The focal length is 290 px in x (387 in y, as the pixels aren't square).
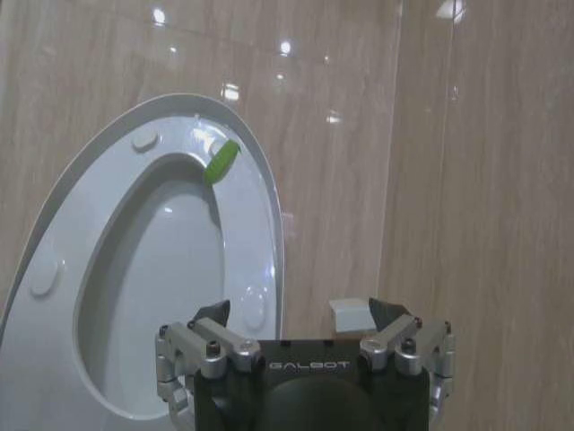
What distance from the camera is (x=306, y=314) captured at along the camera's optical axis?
0.77 metres

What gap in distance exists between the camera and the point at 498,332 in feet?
1.28

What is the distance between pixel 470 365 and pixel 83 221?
60.9 centimetres

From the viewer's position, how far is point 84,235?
1.402ft

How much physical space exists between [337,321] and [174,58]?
66.2 cm

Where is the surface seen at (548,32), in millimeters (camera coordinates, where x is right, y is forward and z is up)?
(330, 367, 187)

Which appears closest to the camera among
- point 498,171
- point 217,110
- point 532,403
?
point 532,403

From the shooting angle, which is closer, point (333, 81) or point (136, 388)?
point (136, 388)

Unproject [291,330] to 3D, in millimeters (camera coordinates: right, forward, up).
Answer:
(0, 765, -207)

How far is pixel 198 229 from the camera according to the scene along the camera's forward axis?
50.6cm

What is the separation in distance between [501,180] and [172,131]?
1.699 feet

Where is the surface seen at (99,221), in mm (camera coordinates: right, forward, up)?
(-292, 436, 6)

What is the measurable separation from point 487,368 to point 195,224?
0.48m

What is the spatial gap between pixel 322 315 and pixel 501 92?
0.53 m

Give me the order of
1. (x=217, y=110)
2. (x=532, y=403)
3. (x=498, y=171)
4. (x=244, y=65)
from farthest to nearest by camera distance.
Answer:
(x=244, y=65)
(x=217, y=110)
(x=498, y=171)
(x=532, y=403)

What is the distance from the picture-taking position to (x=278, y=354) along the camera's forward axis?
14.3cm

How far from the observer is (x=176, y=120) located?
0.50 m

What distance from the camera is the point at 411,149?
27.59 inches

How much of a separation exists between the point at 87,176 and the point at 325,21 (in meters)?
0.66

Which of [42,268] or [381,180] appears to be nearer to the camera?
[42,268]

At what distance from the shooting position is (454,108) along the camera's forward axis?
54.9 centimetres

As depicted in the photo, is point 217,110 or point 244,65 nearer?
point 217,110

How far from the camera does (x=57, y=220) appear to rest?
1.408ft
